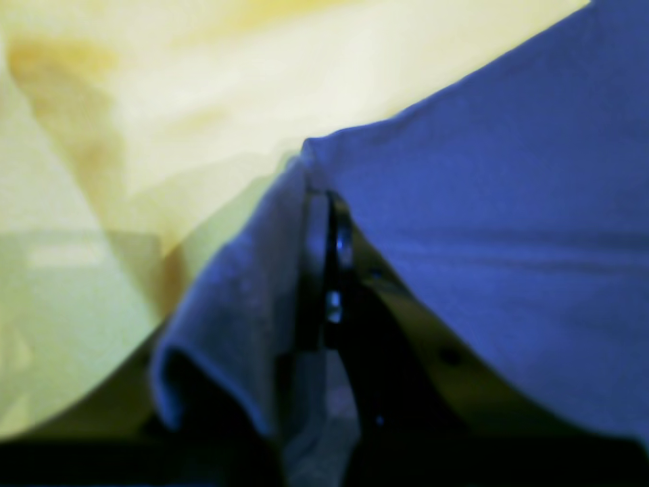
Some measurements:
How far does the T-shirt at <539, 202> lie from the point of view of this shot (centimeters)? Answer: approx. 15.6 centimeters
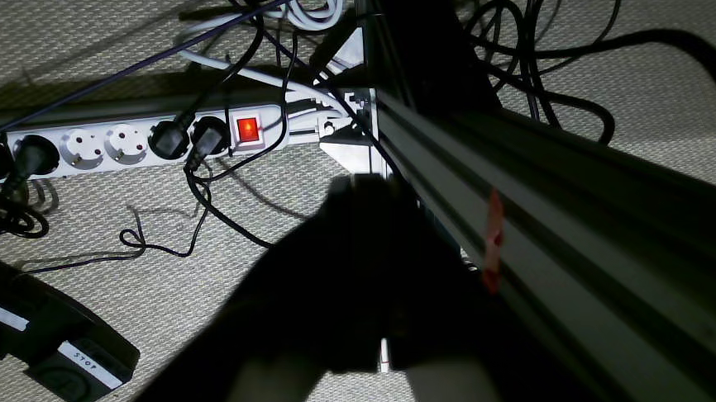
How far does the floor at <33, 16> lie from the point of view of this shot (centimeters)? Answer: approx. 51.0 centimeters
